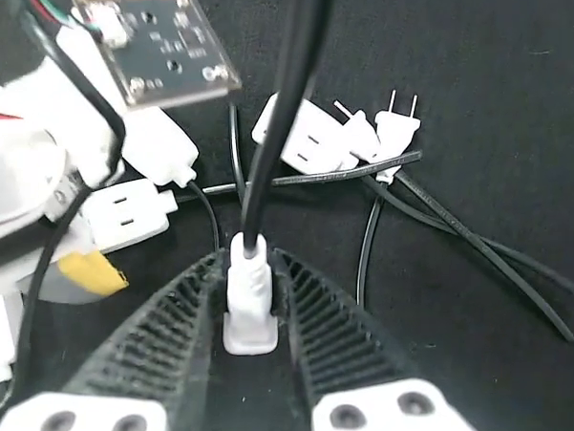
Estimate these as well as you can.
Operator: how far the point at (58, 286) from the point at (553, 226)
Answer in centimeters.
Robot: 25.7 cm
Operator: The point at (338, 349) and the point at (123, 416): which is further from the camera?
Robot: the point at (338, 349)
Operator: What distance separates the point at (225, 0) from the point at (123, 416)? Answer in centimeters.
Robot: 25.3 cm
Operator: What distance separates the point at (466, 222) from the camera? Answer in centimeters.
Robot: 24.4 cm
Operator: The point at (58, 286) further away than the point at (225, 0)?
Robot: no
Operator: What distance is the point at (553, 226) from the camera at? Answer in centimeters.
Robot: 24.5 cm
Operator: Check whether the distance from the camera to the point at (84, 329) is below 40 cm.
Robot: yes
